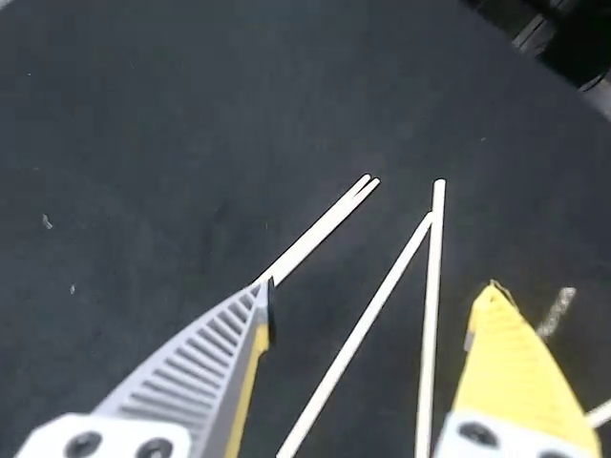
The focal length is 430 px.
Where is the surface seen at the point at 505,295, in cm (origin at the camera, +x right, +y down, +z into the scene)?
(14.2, 4.8, 29.3)

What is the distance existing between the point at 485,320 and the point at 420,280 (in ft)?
0.582

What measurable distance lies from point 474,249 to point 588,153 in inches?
4.77

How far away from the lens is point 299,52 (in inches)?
12.49

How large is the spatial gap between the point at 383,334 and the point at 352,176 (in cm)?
10.7

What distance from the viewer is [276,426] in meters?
0.262

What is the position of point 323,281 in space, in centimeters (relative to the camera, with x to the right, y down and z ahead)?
(1.8, 3.7, 28.0)

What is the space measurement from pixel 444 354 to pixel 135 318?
197mm

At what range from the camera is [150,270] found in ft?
0.908

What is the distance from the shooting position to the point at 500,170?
0.313 metres

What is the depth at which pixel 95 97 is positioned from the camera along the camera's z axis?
0.298 m

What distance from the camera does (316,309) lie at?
0.276 m

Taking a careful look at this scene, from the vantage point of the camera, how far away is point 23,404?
0.257 meters

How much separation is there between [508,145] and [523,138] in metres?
0.014

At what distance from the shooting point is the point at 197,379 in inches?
3.66

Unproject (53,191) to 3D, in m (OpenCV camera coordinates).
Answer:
(-0.157, -0.021, 0.283)

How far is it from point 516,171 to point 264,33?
0.207m

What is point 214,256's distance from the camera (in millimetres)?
281
